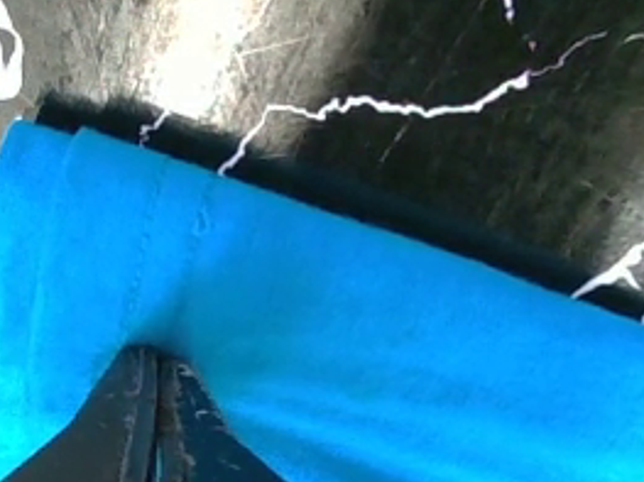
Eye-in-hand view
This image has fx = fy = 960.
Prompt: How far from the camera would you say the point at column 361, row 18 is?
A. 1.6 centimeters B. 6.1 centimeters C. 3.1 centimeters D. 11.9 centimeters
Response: D. 11.9 centimeters

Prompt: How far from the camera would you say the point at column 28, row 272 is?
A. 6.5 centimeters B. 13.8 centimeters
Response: B. 13.8 centimeters

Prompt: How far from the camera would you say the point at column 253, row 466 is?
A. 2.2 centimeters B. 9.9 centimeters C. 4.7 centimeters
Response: B. 9.9 centimeters

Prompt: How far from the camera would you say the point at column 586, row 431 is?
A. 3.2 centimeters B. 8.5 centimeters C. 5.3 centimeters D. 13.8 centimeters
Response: D. 13.8 centimeters

